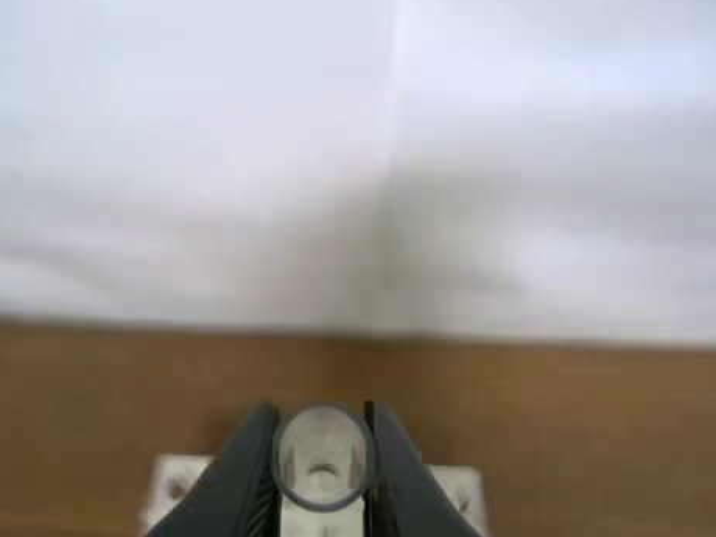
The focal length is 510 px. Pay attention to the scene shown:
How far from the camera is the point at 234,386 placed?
0.397 m

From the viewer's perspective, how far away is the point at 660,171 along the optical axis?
0.304 metres

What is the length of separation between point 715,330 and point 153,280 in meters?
0.445

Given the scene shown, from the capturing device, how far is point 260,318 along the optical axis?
1.405 ft

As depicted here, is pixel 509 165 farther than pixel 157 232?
No

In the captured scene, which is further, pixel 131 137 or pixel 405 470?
pixel 131 137

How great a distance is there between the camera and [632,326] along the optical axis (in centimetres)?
41.5

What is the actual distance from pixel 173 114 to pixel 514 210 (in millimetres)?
214

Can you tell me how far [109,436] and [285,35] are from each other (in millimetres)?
312

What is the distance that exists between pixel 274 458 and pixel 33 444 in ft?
1.264

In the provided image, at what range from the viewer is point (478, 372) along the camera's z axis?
1.331ft

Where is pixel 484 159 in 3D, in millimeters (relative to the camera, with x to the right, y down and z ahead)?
(72, -63, 301)

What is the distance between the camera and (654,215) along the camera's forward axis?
0.330 m

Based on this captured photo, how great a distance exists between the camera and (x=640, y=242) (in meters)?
0.349

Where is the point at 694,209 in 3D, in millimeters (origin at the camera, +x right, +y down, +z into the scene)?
(204, -36, 325)

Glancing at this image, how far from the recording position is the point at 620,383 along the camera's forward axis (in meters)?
0.401

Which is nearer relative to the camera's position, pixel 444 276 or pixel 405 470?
pixel 405 470

